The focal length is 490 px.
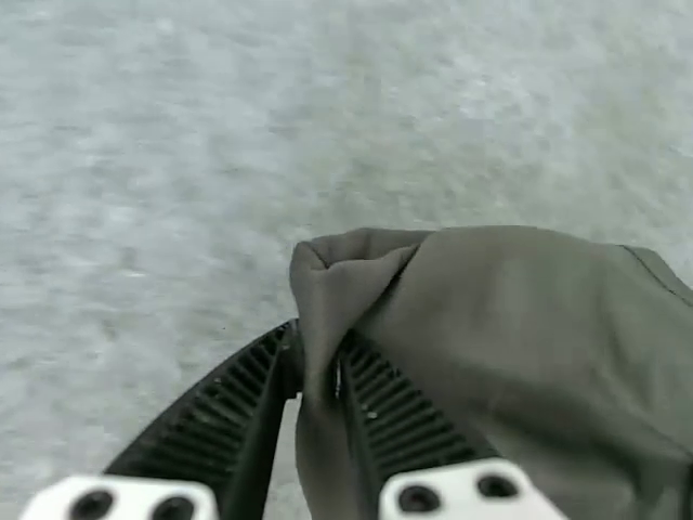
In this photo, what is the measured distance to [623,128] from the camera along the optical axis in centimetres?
32.9

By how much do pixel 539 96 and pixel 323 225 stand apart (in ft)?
0.551

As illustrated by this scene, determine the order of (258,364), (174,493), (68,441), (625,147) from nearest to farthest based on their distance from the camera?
(174,493)
(258,364)
(68,441)
(625,147)

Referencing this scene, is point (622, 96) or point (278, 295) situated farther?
point (622, 96)

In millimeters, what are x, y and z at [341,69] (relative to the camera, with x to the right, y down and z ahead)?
(4, -104, 281)

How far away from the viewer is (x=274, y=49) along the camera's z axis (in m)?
0.272

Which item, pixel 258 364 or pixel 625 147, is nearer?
pixel 258 364

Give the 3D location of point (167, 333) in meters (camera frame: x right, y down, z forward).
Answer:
(-0.081, 0.039, 0.239)

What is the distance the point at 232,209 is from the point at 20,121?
4.18 inches

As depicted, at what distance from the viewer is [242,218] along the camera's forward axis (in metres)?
0.255

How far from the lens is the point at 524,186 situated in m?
0.304

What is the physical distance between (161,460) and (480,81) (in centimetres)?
28.8

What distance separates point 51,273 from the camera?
230 millimetres

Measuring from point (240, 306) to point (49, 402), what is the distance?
0.095 m

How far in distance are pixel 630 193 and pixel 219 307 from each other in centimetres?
27.1

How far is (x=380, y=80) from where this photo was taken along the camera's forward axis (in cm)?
28.6

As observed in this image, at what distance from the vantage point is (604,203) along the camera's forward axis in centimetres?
31.7

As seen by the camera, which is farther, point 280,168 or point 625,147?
point 625,147

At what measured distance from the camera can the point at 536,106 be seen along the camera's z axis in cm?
31.4

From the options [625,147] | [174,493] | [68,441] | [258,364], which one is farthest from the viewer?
[625,147]

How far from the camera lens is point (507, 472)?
0.075m

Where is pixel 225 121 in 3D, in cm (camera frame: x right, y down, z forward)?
(-5.7, -6.9, 25.9)

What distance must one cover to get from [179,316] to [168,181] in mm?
68
